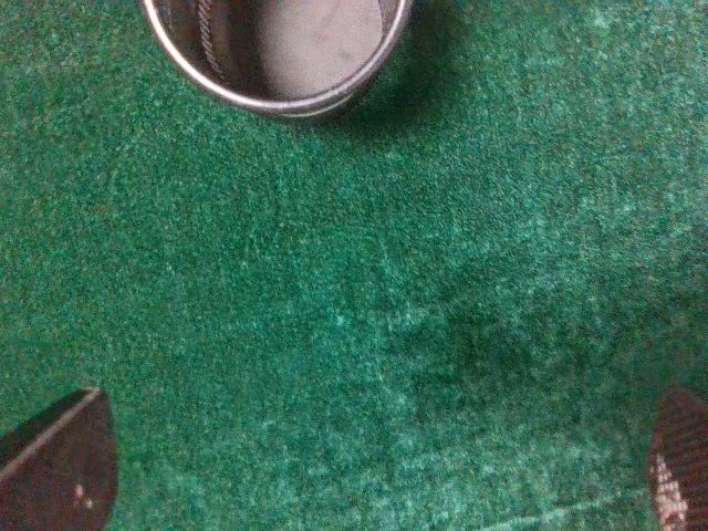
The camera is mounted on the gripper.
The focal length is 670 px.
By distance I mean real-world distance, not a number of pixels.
**How far from point x=239, y=229 is point x=593, y=137?**
Roughly 0.175 m

**Find the real distance, not the image one, between point x=32, y=304 and point x=455, y=353.**
Roughly 0.205 m

**How far does the camera sit from point x=239, y=229?**
Roughly 0.323 m

**i need the depth for point x=32, y=304**
Roughly 0.323 m

**At what distance from the camera does point x=593, y=137 appear?**
Roughly 0.324 m

**Depth of point x=245, y=503 from the viewer?**
Roughly 0.340 m

**Between point x=245, y=503 and point x=239, y=155, how far is it?**
Roughly 0.173 m

